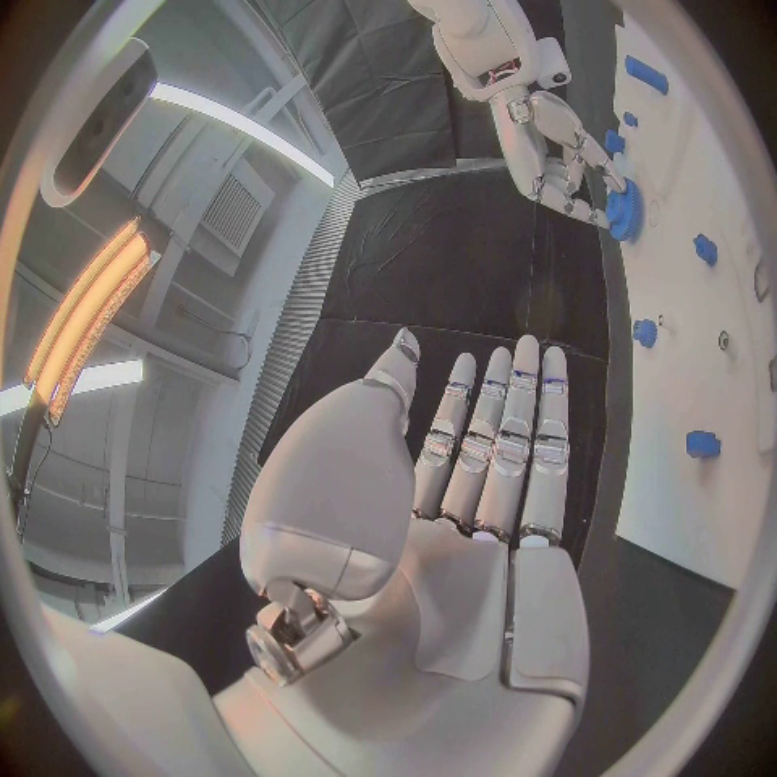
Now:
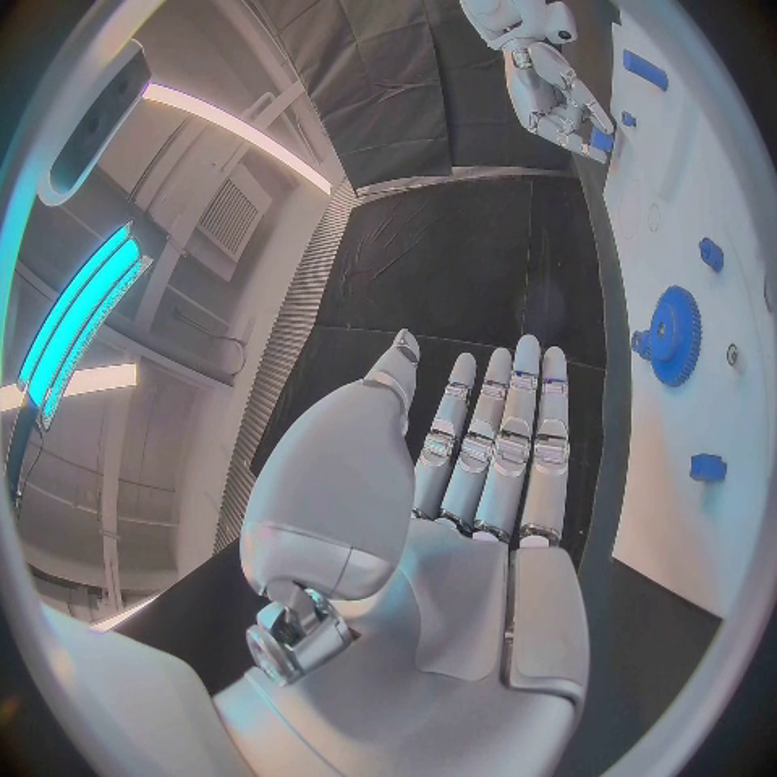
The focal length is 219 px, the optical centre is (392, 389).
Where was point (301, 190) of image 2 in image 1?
[304, 183]
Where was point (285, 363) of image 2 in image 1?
[292, 356]
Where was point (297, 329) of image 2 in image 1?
[302, 322]
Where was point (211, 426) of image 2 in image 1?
[217, 420]
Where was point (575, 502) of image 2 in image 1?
[578, 491]
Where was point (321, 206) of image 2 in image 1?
[324, 199]
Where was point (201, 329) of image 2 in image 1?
[206, 324]
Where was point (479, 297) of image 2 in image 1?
[484, 288]
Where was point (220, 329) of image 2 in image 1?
[225, 324]
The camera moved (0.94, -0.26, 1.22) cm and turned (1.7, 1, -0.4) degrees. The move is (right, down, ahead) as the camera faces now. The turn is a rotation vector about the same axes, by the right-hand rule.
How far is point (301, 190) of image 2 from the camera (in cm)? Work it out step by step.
Match in image 1: (304, 183)
Lens distortion: too large to triangulate
Estimated depth ≈ 203.6 cm
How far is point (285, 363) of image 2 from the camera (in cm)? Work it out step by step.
Match in image 1: (292, 356)
Lens distortion: too large to triangulate
Estimated depth ≈ 132.7 cm
